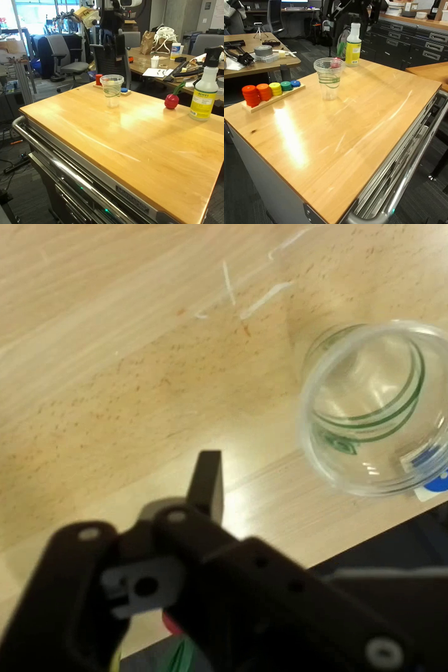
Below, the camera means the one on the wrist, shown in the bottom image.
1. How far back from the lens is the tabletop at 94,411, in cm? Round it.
34
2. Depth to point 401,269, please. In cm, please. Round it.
30
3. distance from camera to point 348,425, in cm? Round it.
35
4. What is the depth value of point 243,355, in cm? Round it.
32
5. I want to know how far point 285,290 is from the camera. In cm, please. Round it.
30
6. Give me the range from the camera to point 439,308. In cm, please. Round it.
31
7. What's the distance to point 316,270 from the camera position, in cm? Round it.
30
